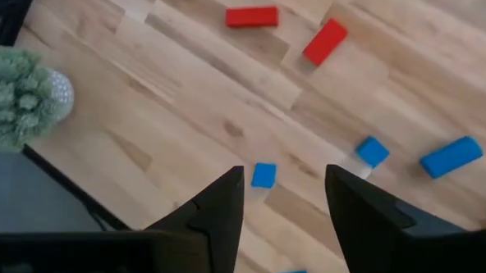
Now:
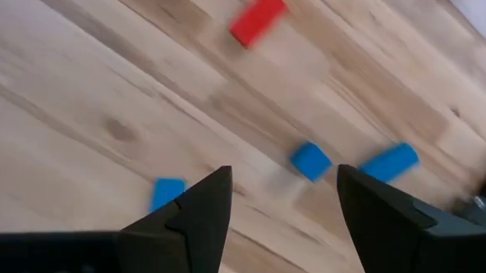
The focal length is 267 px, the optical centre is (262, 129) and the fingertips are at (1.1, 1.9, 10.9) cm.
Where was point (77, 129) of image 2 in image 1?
[207, 129]
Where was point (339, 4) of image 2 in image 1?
[395, 19]
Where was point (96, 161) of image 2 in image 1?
[218, 150]
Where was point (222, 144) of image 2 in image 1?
[302, 138]
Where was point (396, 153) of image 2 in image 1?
[458, 146]
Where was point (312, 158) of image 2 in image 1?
[372, 149]
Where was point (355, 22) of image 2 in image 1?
[411, 32]
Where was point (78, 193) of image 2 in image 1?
[208, 170]
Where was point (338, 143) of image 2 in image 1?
[400, 137]
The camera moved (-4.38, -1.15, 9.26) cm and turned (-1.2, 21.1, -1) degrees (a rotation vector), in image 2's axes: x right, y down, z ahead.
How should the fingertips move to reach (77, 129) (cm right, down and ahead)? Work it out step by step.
Match in image 1: (207, 129)
Lens distortion: small, but the shift is too small to rely on once the turn is undone
Estimated depth ~ 26.9 cm
Right of the camera ~ -18.9 cm
Down from the camera ~ -0.1 cm
Offset = (right, down, depth) - fingertips = (-18.9, -0.1, 26.9) - (1.1, 1.9, 10.9) = (-20.0, -2.0, 16.0) cm
Between the fingers? no
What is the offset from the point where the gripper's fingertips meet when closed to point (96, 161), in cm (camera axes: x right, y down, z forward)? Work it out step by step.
Match in image 1: (218, 150)
Lens distortion: small
Corrected for the turn = (218, 150) rotated by (1.2, -21.1, 1) degrees = (105, 145)
Shift in y = 145 - 161 = -16 px
Pixels from centre = 145 - 129 = 16 px
Depth = (focal length * move down - pixels from centre * move ahead) / shift = (267 * (-1.15) - 16 * 9.26) / (-16) = (-307.05 - 148.16) / (-16) = -455.21 / (-16) = 28.5 cm
Right of the camera ~ -18.0 cm
Down from the camera ~ 3.4 cm
Offset = (right, down, depth) - fingertips = (-18.0, 3.4, 28.5) - (1.1, 1.9, 10.9) = (-19.1, 1.5, 17.6) cm
Between the fingers? no
